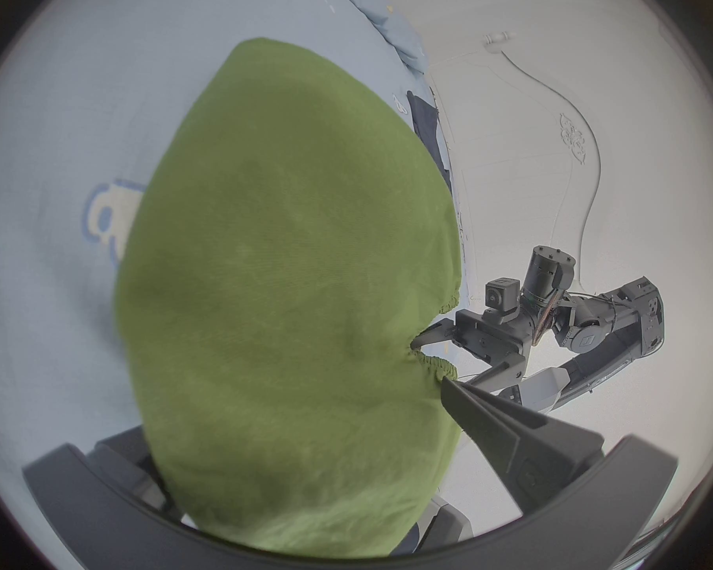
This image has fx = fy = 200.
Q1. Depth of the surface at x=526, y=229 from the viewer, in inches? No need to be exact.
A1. 24 inches

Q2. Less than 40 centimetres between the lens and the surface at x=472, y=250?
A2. No

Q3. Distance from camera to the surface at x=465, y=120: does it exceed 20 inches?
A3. Yes

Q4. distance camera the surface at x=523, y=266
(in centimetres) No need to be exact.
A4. 64 centimetres

